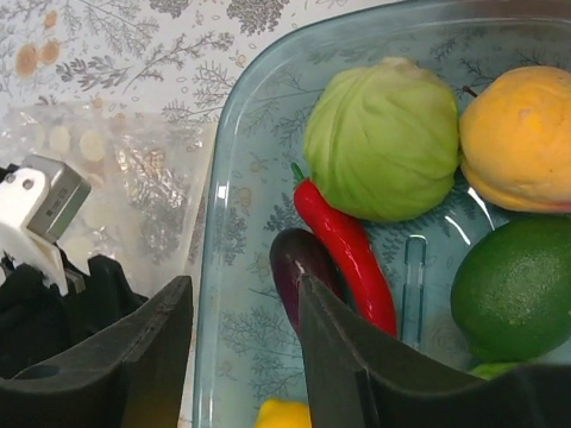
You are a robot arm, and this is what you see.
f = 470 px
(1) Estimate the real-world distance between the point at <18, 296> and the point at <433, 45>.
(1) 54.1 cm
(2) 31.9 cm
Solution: (2)
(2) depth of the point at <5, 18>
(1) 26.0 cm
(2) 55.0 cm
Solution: (2)
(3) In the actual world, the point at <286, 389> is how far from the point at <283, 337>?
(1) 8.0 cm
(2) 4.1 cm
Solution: (2)
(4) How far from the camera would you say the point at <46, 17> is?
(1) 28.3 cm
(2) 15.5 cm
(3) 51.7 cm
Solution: (3)
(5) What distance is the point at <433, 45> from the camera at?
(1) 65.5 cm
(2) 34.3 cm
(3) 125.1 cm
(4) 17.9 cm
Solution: (2)
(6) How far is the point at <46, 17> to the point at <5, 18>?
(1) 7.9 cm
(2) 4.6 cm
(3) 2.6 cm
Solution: (1)
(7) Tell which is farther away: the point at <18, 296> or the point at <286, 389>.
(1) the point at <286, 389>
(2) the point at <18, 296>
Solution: (1)
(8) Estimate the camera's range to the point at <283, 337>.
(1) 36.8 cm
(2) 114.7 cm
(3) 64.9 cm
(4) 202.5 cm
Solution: (1)
